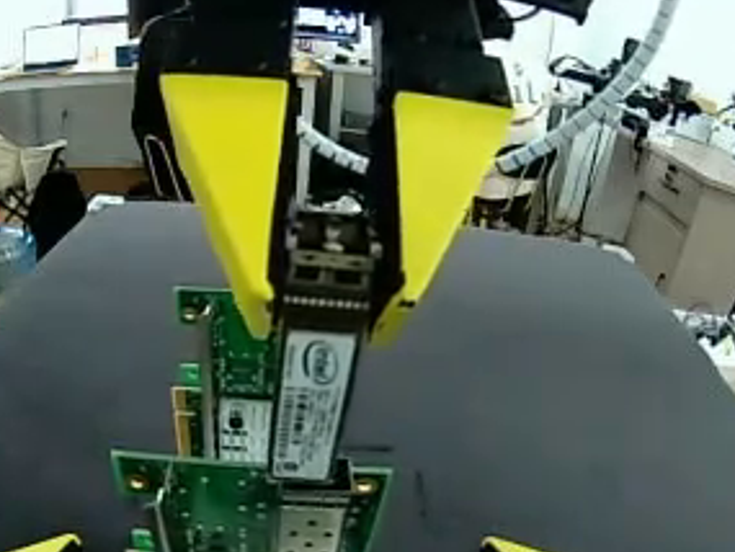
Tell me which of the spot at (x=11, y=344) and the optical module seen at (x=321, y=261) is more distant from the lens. The spot at (x=11, y=344) is further away.
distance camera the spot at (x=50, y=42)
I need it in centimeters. That's 213 centimeters.
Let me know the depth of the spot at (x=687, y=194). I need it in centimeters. Somewhere near 170 centimeters.
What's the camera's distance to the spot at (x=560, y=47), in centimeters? Approximately 273 centimeters.
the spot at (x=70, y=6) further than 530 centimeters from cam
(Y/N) N
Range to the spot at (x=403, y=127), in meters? 0.12 meters.
